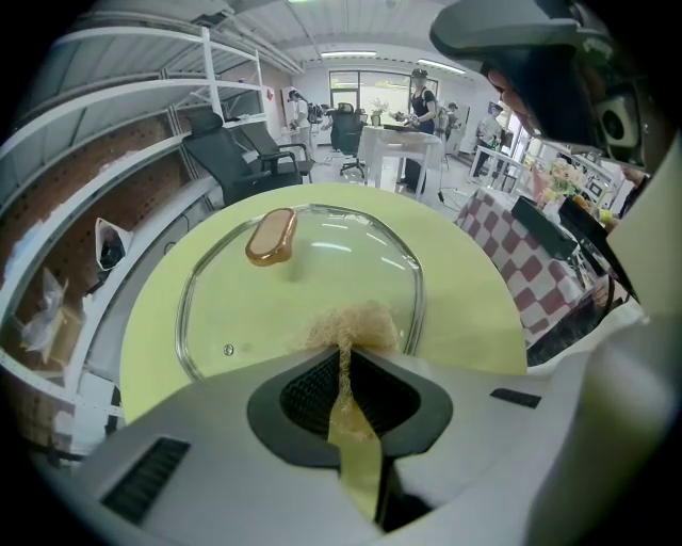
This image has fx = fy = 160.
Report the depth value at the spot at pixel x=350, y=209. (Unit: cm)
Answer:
26.6 cm.
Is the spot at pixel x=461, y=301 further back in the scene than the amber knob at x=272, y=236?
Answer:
Yes.
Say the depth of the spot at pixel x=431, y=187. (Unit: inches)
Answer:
85.6 in.
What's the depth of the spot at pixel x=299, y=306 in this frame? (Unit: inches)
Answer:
6.6 in.
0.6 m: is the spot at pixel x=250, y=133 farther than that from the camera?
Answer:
Yes.
